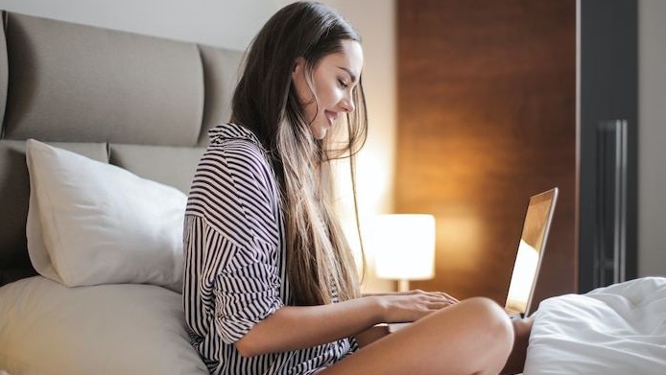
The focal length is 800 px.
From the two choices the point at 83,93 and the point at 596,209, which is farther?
the point at 596,209

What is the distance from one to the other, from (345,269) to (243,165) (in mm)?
407

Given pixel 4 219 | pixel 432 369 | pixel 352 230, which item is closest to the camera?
pixel 432 369

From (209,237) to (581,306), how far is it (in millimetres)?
762

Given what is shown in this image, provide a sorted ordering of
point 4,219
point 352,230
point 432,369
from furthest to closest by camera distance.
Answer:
point 352,230 > point 4,219 > point 432,369

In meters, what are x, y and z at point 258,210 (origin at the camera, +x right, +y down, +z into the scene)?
(-0.13, 0.04, 1.45)

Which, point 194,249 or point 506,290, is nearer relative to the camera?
point 194,249

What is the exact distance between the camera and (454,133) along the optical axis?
138 inches

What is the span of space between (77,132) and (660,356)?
1.38 m

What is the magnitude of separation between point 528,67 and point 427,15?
528 millimetres

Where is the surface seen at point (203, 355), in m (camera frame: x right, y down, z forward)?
(-0.25, 0.32, 1.54)

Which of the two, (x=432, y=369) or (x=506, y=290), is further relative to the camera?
(x=506, y=290)

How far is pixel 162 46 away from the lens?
2204mm

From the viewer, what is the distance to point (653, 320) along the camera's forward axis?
1.50 meters

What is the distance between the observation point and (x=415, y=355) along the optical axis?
133cm

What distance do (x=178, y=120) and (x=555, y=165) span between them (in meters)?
1.72

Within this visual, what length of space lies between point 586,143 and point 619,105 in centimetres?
23

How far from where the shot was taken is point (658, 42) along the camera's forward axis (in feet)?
11.6

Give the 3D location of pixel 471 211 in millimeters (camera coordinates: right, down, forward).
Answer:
(600, 104, 3467)

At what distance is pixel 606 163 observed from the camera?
3457mm

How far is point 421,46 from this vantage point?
3600 mm

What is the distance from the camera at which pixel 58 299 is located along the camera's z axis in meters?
1.56

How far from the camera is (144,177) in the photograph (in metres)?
2.07
